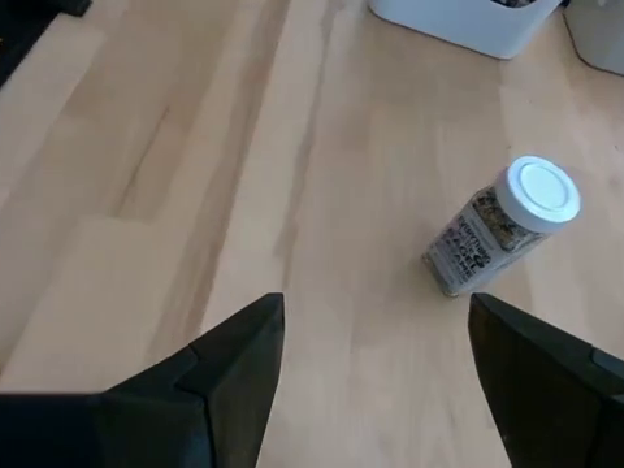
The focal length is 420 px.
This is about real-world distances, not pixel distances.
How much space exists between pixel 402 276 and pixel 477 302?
0.673 feet

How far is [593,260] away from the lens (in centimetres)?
34.4

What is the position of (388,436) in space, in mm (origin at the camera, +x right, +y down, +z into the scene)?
(46, 121, 247)

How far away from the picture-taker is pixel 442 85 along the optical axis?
422 mm

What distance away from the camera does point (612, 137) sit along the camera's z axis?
43.5cm

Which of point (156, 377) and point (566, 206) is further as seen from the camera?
point (566, 206)

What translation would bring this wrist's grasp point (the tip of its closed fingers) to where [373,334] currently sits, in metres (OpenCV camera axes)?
(0.025, 0.048, 0.169)

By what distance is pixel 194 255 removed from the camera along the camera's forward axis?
28.2cm

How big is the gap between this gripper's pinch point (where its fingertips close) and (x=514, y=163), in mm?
164

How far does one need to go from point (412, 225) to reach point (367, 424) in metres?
0.151

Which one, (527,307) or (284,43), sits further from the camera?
(284,43)

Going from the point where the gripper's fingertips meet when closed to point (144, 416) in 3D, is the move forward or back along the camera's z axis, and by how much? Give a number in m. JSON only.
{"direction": "back", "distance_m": 0.065}

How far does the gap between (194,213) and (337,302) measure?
0.116 meters

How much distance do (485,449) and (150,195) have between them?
276mm

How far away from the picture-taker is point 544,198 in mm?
220

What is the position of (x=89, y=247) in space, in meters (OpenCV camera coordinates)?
(-0.141, 0.009, 0.272)

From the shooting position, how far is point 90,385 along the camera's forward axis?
23.3cm

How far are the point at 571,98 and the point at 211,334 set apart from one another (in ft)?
1.697

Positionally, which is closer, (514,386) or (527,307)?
(514,386)

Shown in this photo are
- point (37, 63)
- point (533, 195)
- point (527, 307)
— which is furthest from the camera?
point (37, 63)

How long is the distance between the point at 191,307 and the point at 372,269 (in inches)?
4.94

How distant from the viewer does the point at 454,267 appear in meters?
0.283

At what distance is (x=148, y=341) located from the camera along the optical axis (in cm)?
25.1

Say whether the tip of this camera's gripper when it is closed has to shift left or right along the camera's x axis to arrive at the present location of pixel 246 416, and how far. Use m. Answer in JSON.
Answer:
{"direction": "left", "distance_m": 0.028}

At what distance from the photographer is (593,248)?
0.351m

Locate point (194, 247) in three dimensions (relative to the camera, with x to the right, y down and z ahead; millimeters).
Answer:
(-78, 9, 285)

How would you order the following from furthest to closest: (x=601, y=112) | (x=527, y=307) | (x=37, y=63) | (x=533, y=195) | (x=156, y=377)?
(x=601, y=112)
(x=37, y=63)
(x=527, y=307)
(x=533, y=195)
(x=156, y=377)
